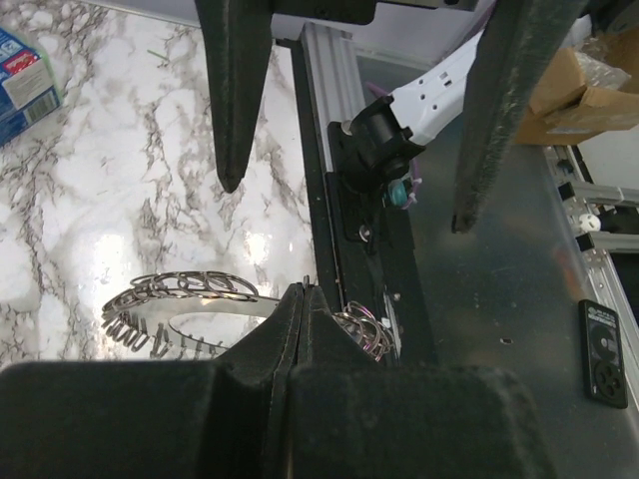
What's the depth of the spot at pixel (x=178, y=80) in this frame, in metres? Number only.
0.544
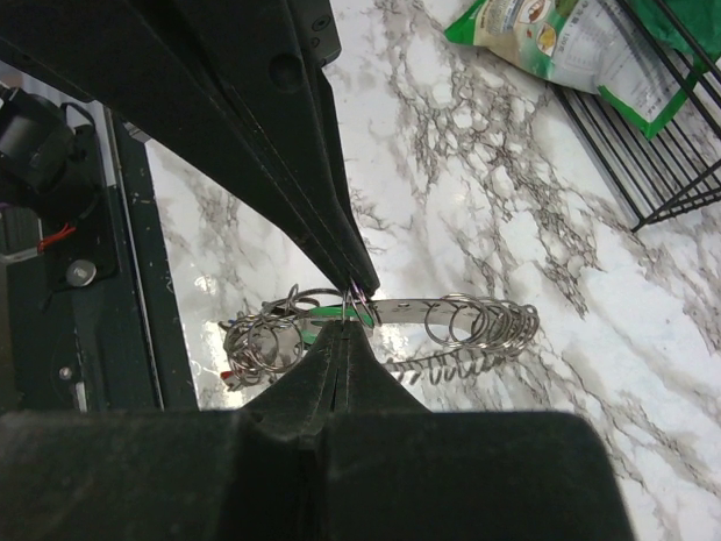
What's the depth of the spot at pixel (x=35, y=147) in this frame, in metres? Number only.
0.388
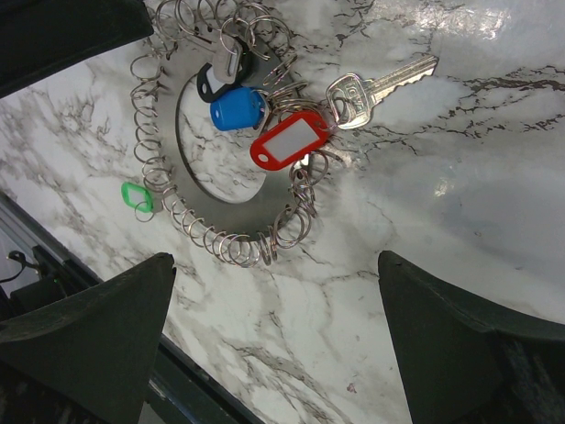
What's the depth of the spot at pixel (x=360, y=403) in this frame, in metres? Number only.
0.234
